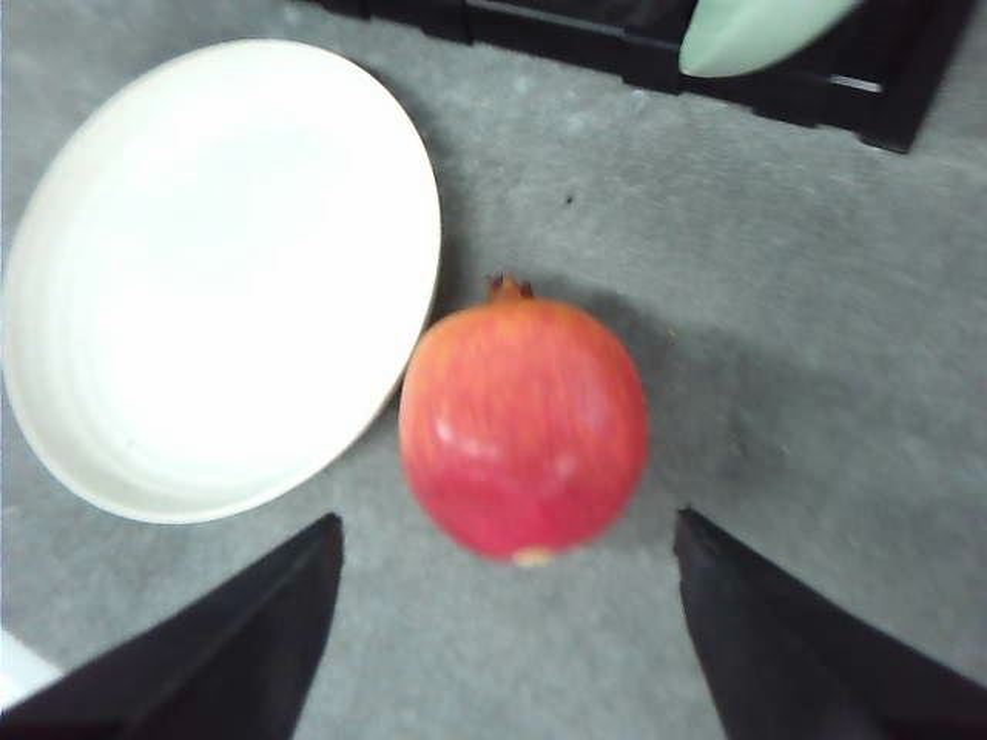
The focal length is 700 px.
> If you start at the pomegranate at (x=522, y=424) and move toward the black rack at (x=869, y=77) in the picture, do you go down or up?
up
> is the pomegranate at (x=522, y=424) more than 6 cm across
Yep.
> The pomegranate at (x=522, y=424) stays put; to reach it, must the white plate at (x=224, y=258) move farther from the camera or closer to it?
closer
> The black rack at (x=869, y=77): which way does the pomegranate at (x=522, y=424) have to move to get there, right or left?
right
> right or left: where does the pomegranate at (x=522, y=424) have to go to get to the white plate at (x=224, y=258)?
left
